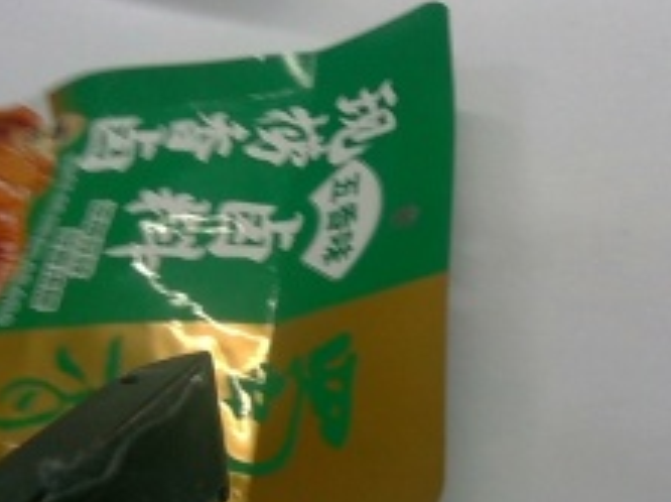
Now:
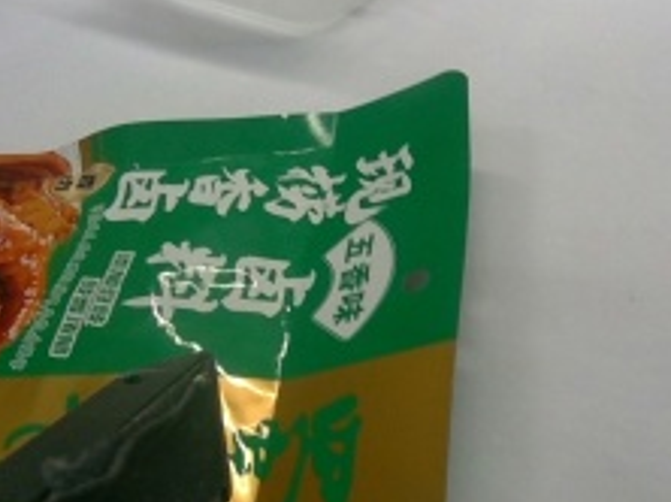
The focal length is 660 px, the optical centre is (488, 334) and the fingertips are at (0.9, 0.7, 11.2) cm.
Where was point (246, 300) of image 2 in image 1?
[233, 246]
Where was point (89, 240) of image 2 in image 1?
[67, 192]
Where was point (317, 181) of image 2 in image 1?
[298, 123]
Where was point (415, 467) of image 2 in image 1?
[413, 400]
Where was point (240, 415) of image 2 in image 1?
[235, 361]
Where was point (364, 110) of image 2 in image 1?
[341, 48]
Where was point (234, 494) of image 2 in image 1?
[232, 458]
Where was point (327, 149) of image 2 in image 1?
[308, 91]
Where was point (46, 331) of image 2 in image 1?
[30, 285]
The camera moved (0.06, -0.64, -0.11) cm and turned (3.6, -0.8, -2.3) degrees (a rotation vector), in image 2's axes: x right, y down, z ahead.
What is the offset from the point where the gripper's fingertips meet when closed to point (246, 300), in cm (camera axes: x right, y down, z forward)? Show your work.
Match in image 1: (233, 246)
Lens distortion: small
With the camera's turn undone = (233, 246) rotated by (-3.6, 0.8, 2.3) degrees = (248, 278)
Shift in y = 278 - 300 = -22 px
Pixels from centre = 278 - 334 = -56 px
Depth = (focal length · move down - pixels from centre · move ahead) / shift = (660 · (-0.64) - (-56) · (-0.11)) / (-22) = (-422.4 - 6.16) / (-22) = -428.56 / (-22) = 19.5 cm
Right of the camera = (x - centre x) · depth / focal length = (246 - 488) · 19.5 / 660 = -7.2 cm
Down from the camera = (y - centre y) · depth / focal length = (300 - 334) · 19.5 / 660 = -1.0 cm
From the fingertips = (right, down, depth) - fingertips = (-7.2, -1.0, 19.5) - (0.9, 0.7, 11.2) = (-8.1, -1.7, 8.3) cm
Between the fingers? no
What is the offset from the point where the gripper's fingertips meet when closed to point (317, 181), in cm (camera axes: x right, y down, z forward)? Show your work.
Match in image 1: (298, 123)
Lens distortion: small, but the shift is too small to rely on once the turn is undone
Depth ≈ 21.3 cm
Right of the camera = (x - centre x) · depth / focal length = (317 - 488) · 21.3 / 660 = -5.5 cm
Down from the camera = (y - centre y) · depth / focal length = (181 - 334) · 21.3 / 660 = -4.9 cm
From the fingertips = (right, down, depth) - fingertips = (-5.5, -4.9, 21.3) - (0.9, 0.7, 11.2) = (-6.4, -5.6, 10.1) cm
Between the fingers? no
